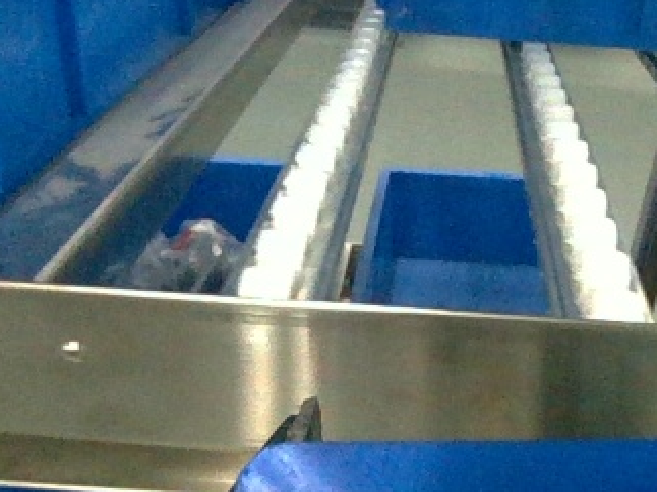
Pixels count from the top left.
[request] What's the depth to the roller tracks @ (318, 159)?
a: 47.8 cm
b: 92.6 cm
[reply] a
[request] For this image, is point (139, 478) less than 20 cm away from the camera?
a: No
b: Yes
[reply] a
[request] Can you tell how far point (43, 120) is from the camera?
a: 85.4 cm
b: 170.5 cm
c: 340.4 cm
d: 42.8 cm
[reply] d
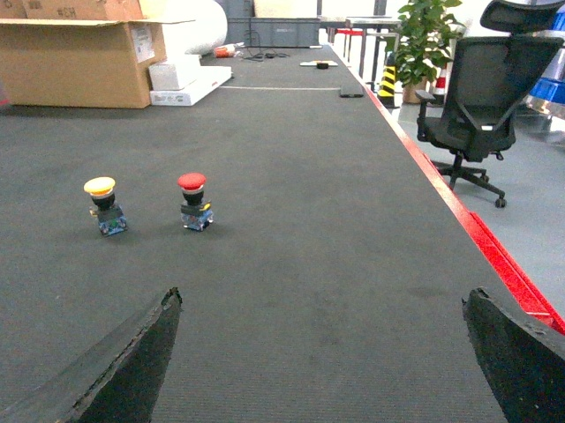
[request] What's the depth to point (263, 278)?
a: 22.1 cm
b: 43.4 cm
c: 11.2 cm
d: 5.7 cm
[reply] b
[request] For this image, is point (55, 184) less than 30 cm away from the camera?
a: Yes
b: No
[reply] b
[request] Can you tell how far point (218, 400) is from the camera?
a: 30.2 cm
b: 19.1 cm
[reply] a
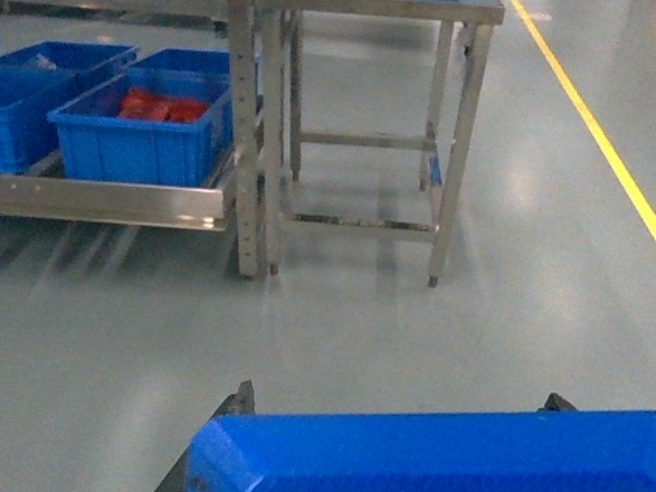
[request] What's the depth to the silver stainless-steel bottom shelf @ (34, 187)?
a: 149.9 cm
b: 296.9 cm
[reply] a
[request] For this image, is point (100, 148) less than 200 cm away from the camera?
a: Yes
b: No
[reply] a
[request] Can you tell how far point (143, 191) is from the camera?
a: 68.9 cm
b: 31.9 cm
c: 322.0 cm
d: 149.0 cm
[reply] d
